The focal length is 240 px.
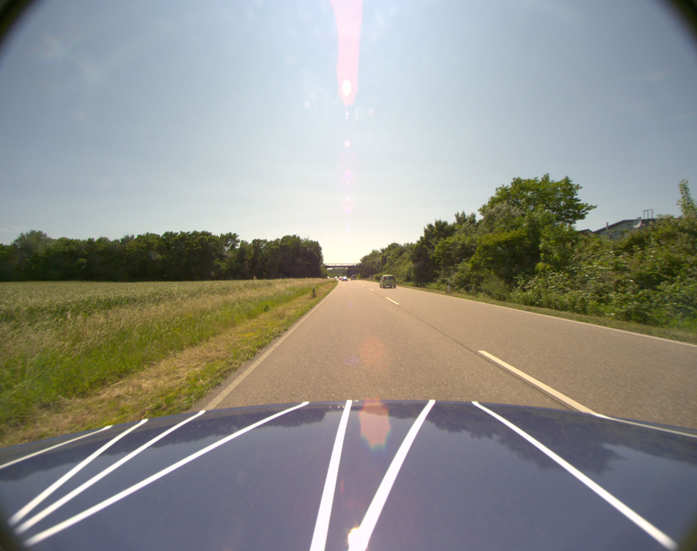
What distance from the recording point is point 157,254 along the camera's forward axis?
78802 mm

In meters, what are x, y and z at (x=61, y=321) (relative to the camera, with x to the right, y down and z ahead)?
(-7.75, 1.15, 6.57)

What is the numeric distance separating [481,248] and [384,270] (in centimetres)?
5034

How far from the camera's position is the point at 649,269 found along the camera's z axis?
873 cm

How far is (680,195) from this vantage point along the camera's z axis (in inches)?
519

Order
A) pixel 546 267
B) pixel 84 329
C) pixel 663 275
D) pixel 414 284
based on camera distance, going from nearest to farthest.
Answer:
1. pixel 84 329
2. pixel 663 275
3. pixel 546 267
4. pixel 414 284

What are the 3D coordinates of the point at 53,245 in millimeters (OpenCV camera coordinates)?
(-94649, -10468, 78271)

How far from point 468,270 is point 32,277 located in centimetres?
12369

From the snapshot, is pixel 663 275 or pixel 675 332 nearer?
pixel 675 332

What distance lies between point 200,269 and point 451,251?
3065 inches

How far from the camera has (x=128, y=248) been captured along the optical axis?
76258 mm

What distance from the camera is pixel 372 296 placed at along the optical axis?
19217 millimetres

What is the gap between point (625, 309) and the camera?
27.0ft

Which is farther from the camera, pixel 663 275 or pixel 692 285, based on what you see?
pixel 663 275

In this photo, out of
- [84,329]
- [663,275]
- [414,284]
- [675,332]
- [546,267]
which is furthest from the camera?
[414,284]

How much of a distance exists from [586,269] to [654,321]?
5.29 m

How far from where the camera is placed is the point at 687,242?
894 centimetres

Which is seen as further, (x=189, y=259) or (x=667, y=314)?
(x=189, y=259)

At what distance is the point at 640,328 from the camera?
24.6ft

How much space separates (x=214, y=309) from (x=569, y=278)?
15.7m

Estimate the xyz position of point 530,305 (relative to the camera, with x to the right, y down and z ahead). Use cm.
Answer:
(923, 139, 1252)

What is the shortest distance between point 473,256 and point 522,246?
752 cm

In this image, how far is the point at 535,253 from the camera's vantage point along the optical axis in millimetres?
14499
